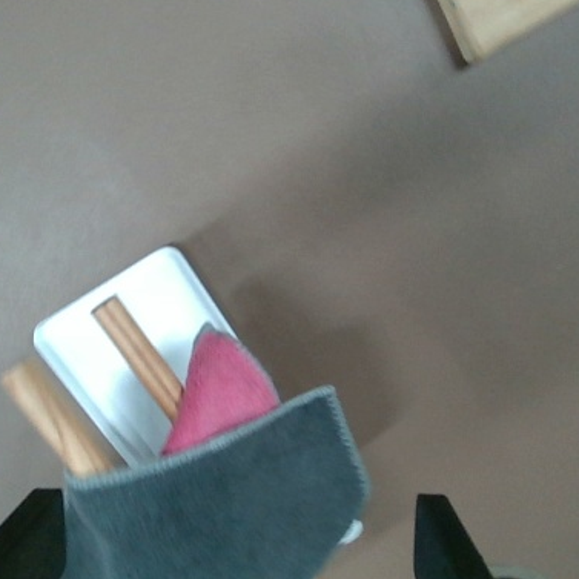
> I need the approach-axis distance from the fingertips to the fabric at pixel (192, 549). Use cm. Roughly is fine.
7 centimeters
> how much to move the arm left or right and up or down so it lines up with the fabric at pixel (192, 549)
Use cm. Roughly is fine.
left: 2 centimeters, down: 4 centimeters
